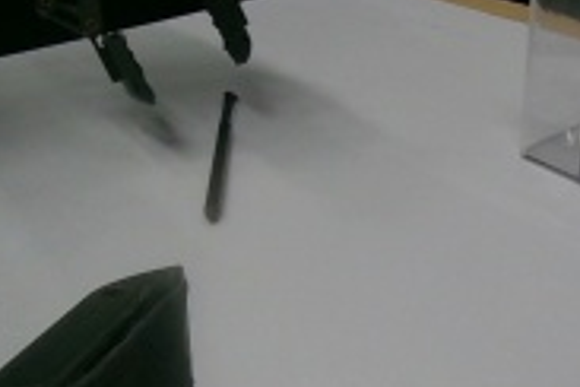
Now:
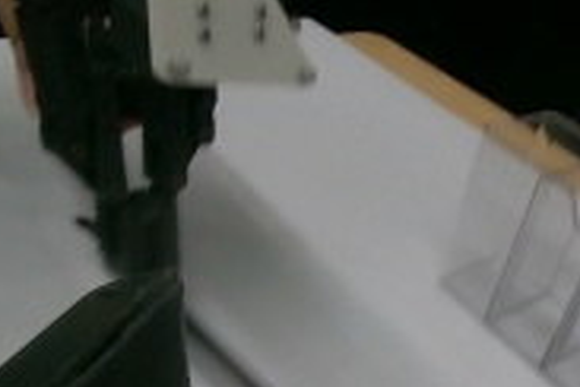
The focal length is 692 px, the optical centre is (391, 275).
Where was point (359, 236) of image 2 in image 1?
[428, 131]
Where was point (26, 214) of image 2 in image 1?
[91, 166]
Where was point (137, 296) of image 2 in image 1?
on the gripper
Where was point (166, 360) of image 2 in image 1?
on the gripper
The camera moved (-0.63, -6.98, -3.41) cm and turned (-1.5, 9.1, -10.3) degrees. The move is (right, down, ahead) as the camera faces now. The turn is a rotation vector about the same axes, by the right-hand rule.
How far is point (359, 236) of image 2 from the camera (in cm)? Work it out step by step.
In image 1: (428, 131)
Lens distortion: small
Without the rotation = (428, 131) rotated by (1.5, -9.1, 10.3) degrees = (345, 111)
Parallax in y = 111 − 236 = -125 px
Pixels from centre = 111 − 275 = -164 px
Depth = (focal length × move down − pixels from centre × move ahead) ÷ parallax = (692 × (-6.98) − (-164) × (-3.41)) ÷ (-125) = (-4830.16 − 559.24) ÷ (-125) = -5389.4 ÷ (-125) = 43.1 cm
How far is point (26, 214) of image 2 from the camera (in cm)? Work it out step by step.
In image 1: (91, 166)
Lens distortion: small
Without the rotation = (91, 166) rotated by (1.5, -9.1, 10.3) degrees = (-23, 70)
Parallax in y = 70 − 214 = -144 px
Pixels from centre = 70 − 275 = -205 px
Depth = (focal length × move down − pixels from centre × move ahead) ÷ parallax = (692 × (-6.98) − (-205) × (-3.41)) ÷ (-144) = (-4830.16 − 699.05) ÷ (-144) = -5529.21 ÷ (-144) = 38.4 cm
